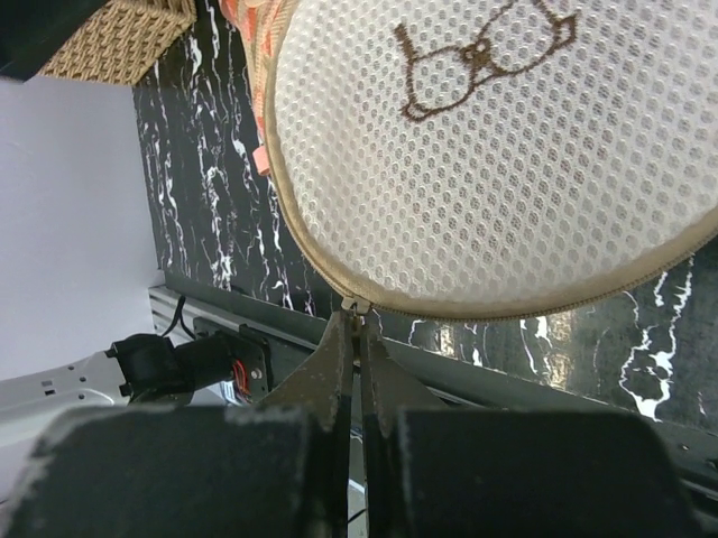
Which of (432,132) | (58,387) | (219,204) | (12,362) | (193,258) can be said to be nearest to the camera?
(432,132)

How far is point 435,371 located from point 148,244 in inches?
25.07

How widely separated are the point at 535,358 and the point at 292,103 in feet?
0.704

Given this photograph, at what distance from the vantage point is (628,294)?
0.763ft

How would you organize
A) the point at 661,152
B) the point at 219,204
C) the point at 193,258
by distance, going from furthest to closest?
1. the point at 193,258
2. the point at 219,204
3. the point at 661,152

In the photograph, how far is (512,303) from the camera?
12.5 centimetres

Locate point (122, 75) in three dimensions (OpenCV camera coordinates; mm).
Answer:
(-349, -287, 629)

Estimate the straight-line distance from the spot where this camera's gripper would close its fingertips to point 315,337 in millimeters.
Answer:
312

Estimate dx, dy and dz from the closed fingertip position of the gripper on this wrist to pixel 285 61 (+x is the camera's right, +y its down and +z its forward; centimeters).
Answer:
(-2.7, -9.8, 1.2)

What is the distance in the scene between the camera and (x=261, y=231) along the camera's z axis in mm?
485

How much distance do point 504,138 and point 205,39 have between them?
1.577 feet

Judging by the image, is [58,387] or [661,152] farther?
[58,387]

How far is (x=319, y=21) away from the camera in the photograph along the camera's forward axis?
0.166 metres

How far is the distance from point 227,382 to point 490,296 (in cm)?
57.2

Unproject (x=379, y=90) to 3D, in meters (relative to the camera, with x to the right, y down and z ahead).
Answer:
(0.006, -0.066, 0.157)

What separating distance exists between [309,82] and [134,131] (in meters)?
0.692

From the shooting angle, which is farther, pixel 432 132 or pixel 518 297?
pixel 432 132

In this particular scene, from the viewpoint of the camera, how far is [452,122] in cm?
14.4

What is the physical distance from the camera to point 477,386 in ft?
1.048

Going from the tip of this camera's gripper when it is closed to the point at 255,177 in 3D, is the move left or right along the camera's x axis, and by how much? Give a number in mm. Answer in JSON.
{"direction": "left", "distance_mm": 115}

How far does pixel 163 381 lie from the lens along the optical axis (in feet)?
1.603

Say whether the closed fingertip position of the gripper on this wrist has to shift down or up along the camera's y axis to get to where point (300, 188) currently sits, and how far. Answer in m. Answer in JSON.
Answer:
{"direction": "up", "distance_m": 0.048}

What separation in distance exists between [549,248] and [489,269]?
18 mm

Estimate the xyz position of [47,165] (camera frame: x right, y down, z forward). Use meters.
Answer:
(-0.481, -0.165, 0.661)

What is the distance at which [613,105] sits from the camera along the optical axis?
0.129m

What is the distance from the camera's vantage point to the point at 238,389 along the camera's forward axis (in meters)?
0.593

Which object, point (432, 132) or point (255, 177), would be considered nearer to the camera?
point (432, 132)
